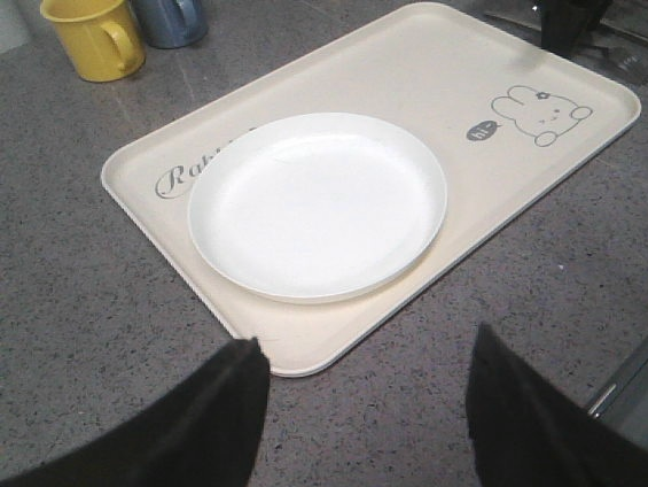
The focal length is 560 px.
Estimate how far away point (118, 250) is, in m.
0.41
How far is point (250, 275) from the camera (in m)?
0.37
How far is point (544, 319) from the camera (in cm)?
34.7
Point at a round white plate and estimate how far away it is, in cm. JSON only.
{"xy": [317, 206], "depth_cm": 41.4}
